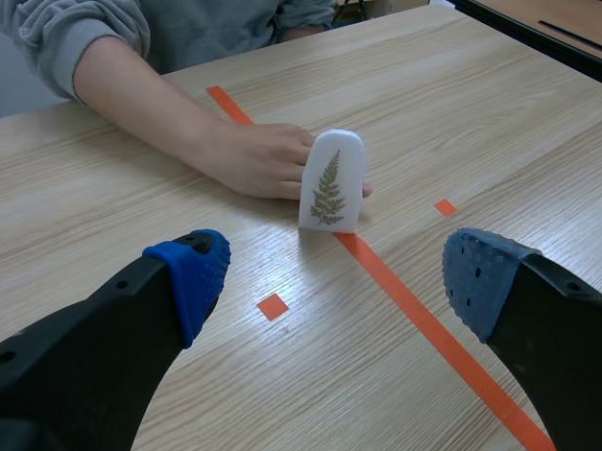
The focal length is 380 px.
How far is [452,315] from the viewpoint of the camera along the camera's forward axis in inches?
12.49

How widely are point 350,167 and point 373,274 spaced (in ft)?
0.329

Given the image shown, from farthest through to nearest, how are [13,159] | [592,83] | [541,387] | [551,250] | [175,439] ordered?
1. [592,83]
2. [13,159]
3. [551,250]
4. [175,439]
5. [541,387]

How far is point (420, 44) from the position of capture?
1.844 ft

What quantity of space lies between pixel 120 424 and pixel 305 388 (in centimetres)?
21.5

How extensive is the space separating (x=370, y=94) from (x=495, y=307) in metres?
0.433

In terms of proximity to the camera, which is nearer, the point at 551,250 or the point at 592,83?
the point at 551,250

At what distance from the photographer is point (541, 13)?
707 millimetres

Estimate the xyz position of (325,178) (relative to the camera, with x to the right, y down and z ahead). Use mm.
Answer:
(21, -40, 315)

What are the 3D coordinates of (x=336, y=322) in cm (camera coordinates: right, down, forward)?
(2.9, 8.0, 31.0)

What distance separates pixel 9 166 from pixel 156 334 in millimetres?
415

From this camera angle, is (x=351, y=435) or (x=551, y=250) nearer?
(x=351, y=435)

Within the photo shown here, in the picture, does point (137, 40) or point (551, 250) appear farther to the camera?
point (137, 40)

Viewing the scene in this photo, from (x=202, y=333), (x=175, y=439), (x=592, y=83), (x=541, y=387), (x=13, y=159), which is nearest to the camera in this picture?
(x=541, y=387)

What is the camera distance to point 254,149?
0.361 metres

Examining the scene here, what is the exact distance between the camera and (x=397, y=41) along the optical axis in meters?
0.564

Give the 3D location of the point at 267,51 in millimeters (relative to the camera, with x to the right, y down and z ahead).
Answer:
(-48, -249, 541)

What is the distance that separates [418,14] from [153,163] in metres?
0.498

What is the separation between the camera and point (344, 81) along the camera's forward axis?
1.645 feet

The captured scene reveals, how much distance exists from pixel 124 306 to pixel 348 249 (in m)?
0.282

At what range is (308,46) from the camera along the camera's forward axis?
0.545 m

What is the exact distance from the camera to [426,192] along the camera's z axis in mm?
397

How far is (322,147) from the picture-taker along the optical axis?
0.296 metres
